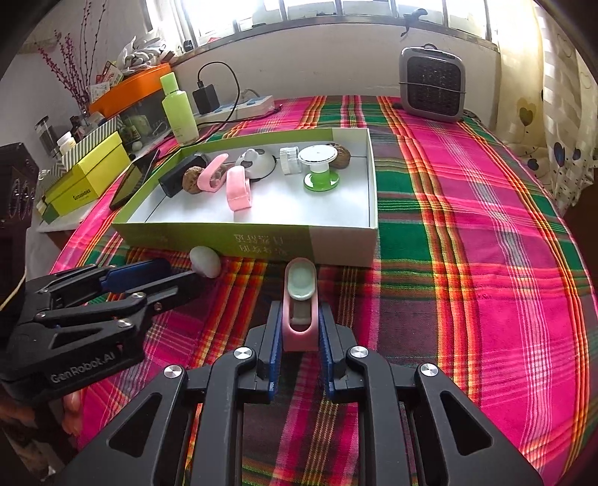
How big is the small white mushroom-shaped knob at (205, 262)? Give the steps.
Physical span ≈ 2.1 cm
Edge pixels: (205, 246), (205, 277)
Span in the image = 277 - 246 = 31 px
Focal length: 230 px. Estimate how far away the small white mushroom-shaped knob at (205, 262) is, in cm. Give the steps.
Distance from the camera = focal length · physical span / span in the image = 230 · 2.1 / 31 = 15.6 cm
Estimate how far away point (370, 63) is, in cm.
41.2
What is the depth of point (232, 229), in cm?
14.0
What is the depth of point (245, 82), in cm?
50.7
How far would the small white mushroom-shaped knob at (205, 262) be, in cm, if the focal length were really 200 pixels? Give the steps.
Distance from the camera = focal length · physical span / span in the image = 200 · 2.1 / 31 = 13.5 cm
